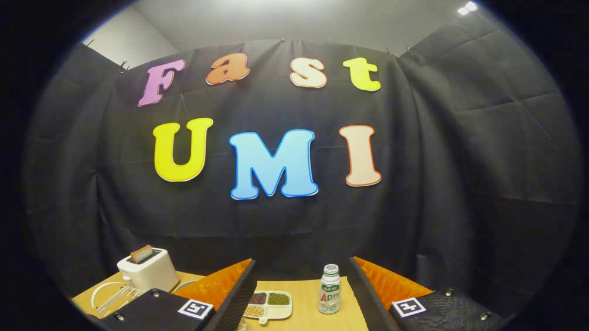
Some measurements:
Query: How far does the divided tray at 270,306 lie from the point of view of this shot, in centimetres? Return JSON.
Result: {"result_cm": 40.8}
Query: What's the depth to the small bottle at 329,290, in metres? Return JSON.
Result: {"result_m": 0.359}
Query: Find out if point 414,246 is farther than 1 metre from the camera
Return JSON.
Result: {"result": false}
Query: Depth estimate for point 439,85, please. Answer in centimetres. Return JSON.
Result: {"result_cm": 65.9}
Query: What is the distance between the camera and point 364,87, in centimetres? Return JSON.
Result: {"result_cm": 83.8}
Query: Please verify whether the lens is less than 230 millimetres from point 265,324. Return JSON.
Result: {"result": false}
